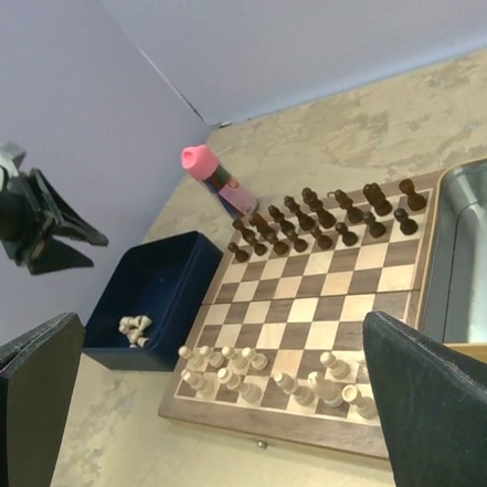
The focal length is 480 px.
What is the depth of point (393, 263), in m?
0.442
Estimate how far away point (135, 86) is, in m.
0.912
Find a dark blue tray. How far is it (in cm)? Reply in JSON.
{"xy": [160, 281], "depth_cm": 75.1}
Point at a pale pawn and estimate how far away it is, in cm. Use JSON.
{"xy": [339, 369], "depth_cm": 40.3}
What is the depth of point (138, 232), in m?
0.922
